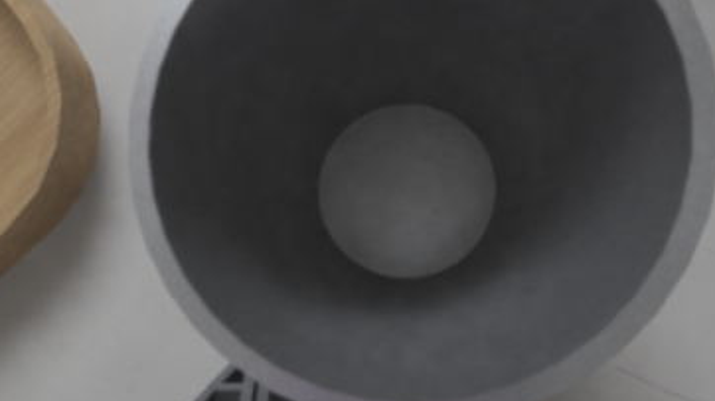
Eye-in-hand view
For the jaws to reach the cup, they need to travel 4 centimeters to the right, 5 centimeters up and 2 centimeters forward.
